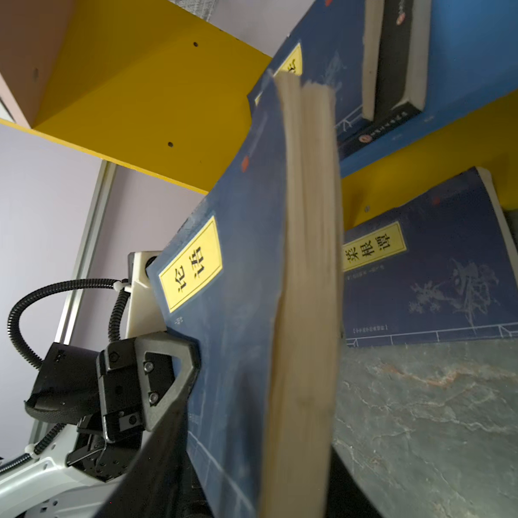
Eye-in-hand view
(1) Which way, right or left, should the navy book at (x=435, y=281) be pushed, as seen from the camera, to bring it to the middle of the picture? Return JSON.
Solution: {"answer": "left"}
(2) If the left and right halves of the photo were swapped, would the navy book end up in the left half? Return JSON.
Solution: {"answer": "yes"}
